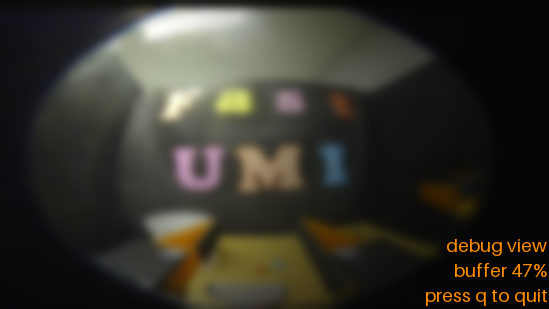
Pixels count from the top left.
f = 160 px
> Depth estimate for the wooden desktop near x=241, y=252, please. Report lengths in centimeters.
The z-distance from the camera to the wooden desktop near x=241, y=252 is 42.4 cm.
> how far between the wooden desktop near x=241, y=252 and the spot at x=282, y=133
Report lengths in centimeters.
The segment joining the wooden desktop near x=241, y=252 and the spot at x=282, y=133 has a length of 55.2 cm.
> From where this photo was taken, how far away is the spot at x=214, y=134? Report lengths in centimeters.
The image puts the spot at x=214, y=134 at a depth of 61.8 cm.
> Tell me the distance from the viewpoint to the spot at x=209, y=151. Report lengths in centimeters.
From the viewpoint of this photo, the spot at x=209, y=151 is 59.8 cm away.
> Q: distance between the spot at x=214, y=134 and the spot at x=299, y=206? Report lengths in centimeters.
The actual distance between the spot at x=214, y=134 and the spot at x=299, y=206 is close to 49.7 cm.
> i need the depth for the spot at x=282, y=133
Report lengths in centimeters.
The spot at x=282, y=133 appears at a camera distance of 65.5 cm.
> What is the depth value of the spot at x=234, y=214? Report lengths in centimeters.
The depth at the spot at x=234, y=214 is 57.5 cm.
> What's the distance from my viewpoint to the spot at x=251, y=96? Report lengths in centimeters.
Along the camera's viewing axis, the spot at x=251, y=96 is 67.0 cm out.
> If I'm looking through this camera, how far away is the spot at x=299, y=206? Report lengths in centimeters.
The camera sees the spot at x=299, y=206 at a depth of 61.4 cm.
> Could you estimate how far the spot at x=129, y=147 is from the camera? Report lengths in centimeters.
Along the camera's viewing axis, the spot at x=129, y=147 is 54.0 cm out.
